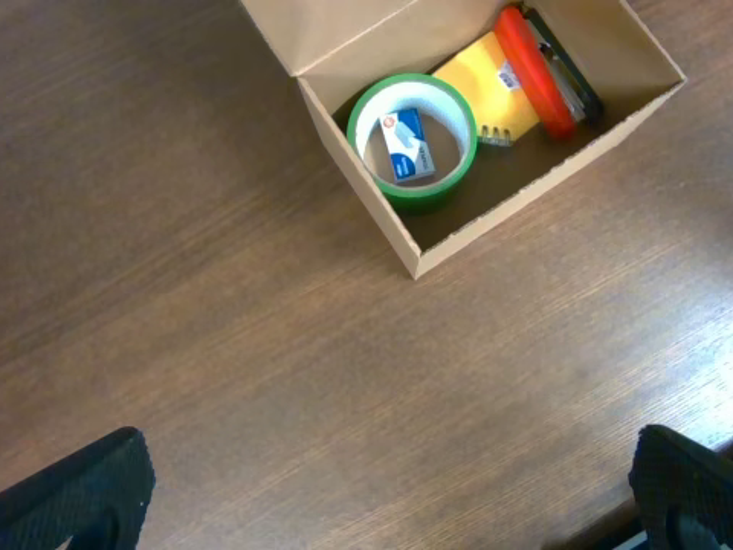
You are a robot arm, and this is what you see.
Q: Between the point at x=477, y=107 and the point at x=313, y=456, what's the distance in cm?
A: 28.8 cm
Q: Between the point at x=318, y=49 and the point at x=8, y=116, what's the distance in cm?
A: 29.2 cm
Q: Between the point at x=98, y=231 and the point at x=668, y=252, what's the distance in cm?
A: 44.4 cm
Q: Identify whichever of the point at x=8, y=116 and the point at x=668, y=252 lies farther from the camera.
A: the point at x=8, y=116
